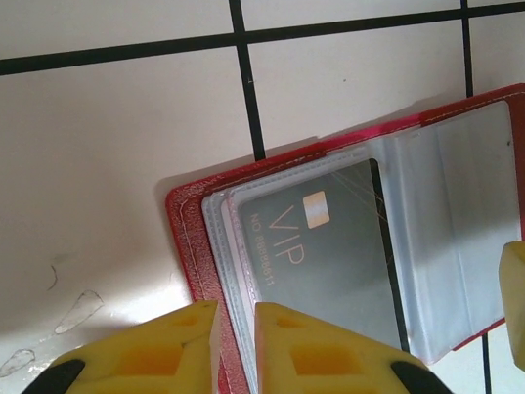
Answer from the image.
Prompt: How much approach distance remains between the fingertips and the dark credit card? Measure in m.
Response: Approximately 0.041 m.

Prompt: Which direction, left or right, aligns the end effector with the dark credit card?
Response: Right.

